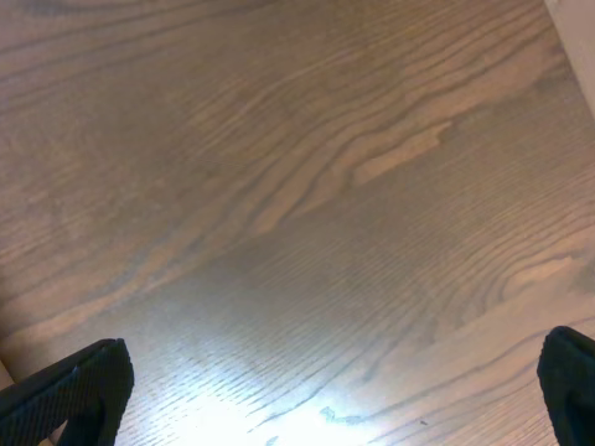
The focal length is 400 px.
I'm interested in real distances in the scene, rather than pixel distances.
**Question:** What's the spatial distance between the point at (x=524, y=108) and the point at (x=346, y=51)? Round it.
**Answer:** 20 cm

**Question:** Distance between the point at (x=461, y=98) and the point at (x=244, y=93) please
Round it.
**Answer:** 22 cm

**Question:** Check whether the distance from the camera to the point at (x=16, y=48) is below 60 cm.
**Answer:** yes

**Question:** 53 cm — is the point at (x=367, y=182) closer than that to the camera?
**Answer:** yes

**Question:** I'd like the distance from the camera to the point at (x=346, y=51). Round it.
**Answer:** 39 cm

